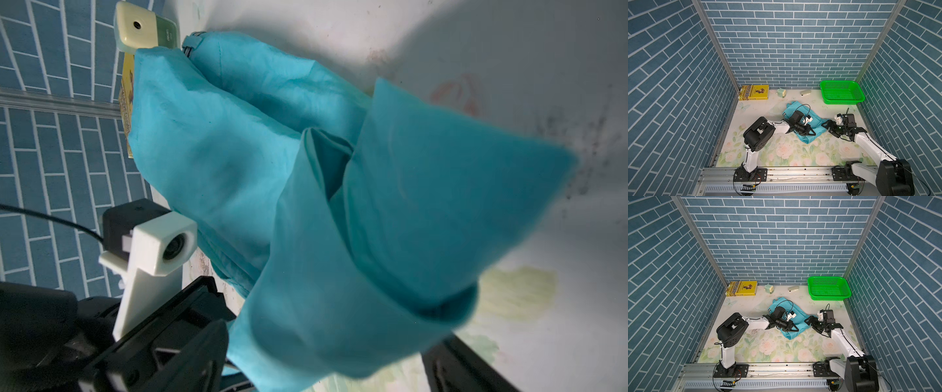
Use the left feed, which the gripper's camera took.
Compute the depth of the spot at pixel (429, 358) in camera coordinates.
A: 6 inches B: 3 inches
B
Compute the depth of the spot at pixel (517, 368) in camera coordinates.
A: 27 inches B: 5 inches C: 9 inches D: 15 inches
B
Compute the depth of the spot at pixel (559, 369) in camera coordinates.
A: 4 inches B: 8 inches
A
